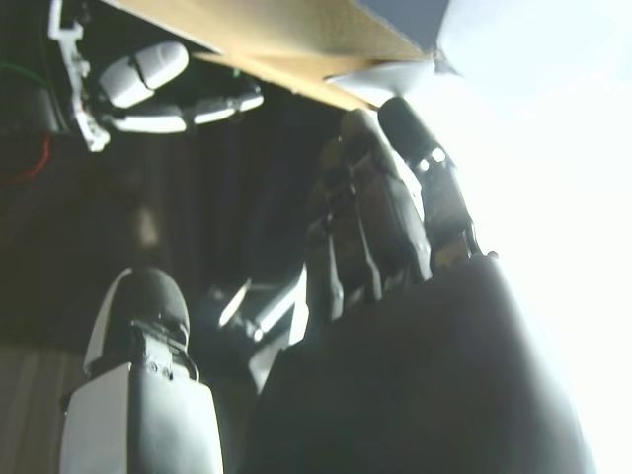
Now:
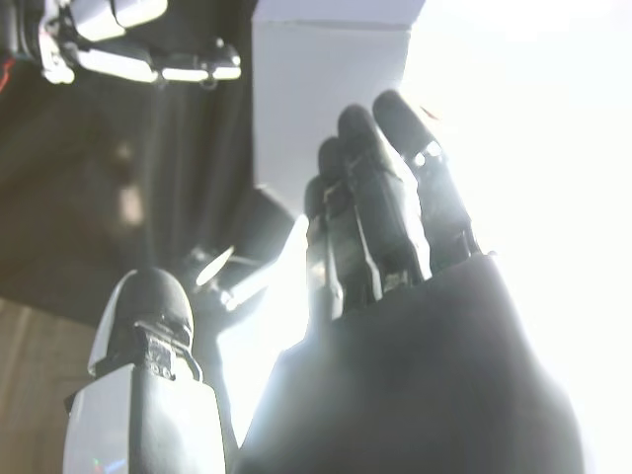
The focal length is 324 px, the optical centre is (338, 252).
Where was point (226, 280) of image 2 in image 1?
[250, 311]
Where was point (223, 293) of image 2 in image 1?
[248, 325]
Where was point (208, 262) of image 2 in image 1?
[228, 299]
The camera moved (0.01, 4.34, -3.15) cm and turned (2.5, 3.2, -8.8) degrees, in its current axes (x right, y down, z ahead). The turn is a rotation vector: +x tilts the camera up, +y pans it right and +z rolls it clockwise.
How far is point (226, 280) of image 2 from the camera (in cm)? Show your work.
Match in image 1: (250, 311)
Lens distortion: small
Without the rotation = (250, 311) rotated by (-2.5, -3.2, 8.8) degrees = (220, 311)
Disparity in y = 311 - 280 = 31 px
Pixels from centre = 311 - 252 = 59 px
Depth = (focal length × move down - pixels from centre × move ahead) / disparity = (324 × 4.34 - 59 × (-3.15)) / 31 = (1406.16 - (-185.85)) / 31 = 1592.01 / 31 = 51.4 cm
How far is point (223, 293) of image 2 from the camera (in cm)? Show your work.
Match in image 1: (248, 325)
Lens distortion: small
Without the rotation = (248, 325) rotated by (-2.5, -3.2, 8.8) degrees = (216, 325)
Disparity in y = 325 - 293 = 32 px
Pixels from centre = 325 - 252 = 73 px
Depth = (focal length × move down - pixels from centre × move ahead) / disparity = (324 × 4.34 - 73 × (-3.15)) / 32 = (1406.16 - (-229.95)) / 32 = 1636.11 / 32 = 51.1 cm
